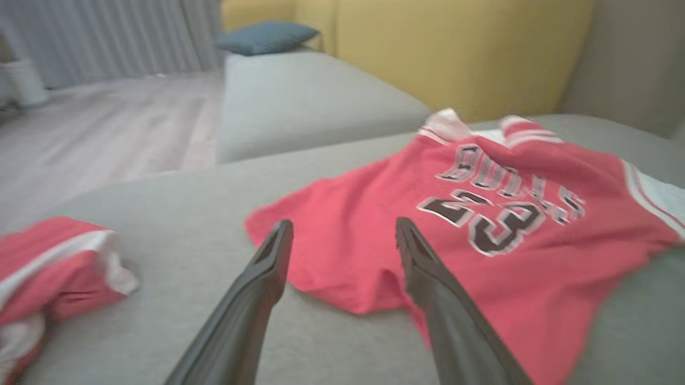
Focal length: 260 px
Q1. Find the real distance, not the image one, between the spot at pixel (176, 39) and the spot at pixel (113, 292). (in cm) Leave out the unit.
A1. 372.8

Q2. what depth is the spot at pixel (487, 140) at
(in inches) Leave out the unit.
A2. 12.2

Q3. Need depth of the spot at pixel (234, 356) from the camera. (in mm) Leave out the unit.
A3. 58

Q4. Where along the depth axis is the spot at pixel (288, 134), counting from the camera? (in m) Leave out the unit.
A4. 0.578

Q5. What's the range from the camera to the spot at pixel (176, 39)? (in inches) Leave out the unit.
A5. 113.6

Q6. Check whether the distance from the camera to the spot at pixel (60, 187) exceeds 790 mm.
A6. yes

